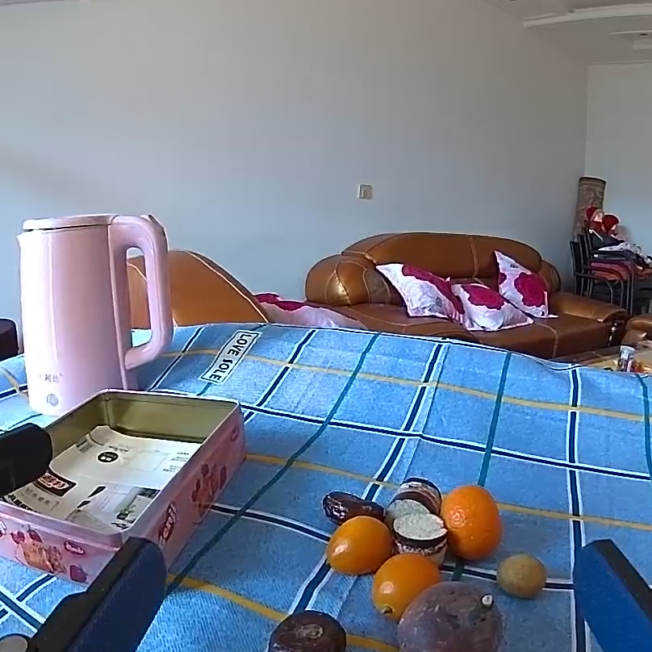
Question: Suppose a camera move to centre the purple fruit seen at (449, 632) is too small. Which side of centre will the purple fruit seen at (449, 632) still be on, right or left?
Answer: right

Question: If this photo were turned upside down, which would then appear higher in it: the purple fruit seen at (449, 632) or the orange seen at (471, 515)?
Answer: the purple fruit

